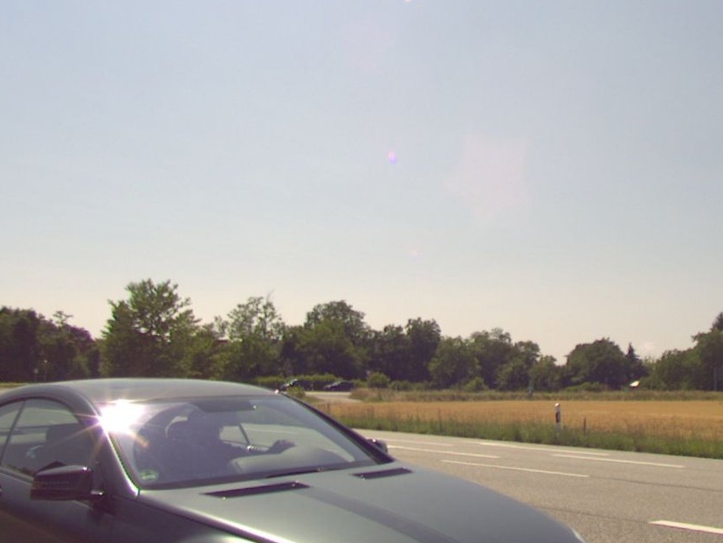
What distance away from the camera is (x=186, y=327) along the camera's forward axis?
176 feet

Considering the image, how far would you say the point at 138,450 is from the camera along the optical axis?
6.17 metres

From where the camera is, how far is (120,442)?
20.0 feet

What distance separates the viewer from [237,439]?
570cm

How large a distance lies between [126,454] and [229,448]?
85cm

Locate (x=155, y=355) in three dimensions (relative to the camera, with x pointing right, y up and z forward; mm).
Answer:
(-11765, -4797, 51223)

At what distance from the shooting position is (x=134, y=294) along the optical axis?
54.5 metres

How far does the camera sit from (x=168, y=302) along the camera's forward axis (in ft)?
175

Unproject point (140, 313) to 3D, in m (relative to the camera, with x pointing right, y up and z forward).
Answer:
(-13.12, -2.55, 53.29)

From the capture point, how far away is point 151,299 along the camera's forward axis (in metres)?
53.3

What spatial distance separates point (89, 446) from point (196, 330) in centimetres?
4994

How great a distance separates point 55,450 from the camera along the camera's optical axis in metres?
5.92

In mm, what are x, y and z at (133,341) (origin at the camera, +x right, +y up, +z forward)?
(-13170, -4046, 51665)

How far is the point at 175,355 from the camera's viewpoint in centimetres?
5509
